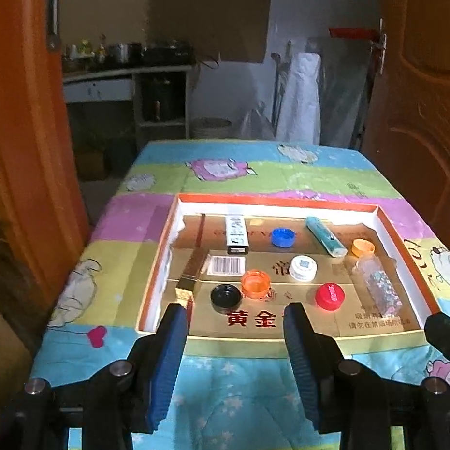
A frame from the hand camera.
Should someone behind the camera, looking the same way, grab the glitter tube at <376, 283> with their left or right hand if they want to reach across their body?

left

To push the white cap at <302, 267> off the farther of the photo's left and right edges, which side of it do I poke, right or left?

right

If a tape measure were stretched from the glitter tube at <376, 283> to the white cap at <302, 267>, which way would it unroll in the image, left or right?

left

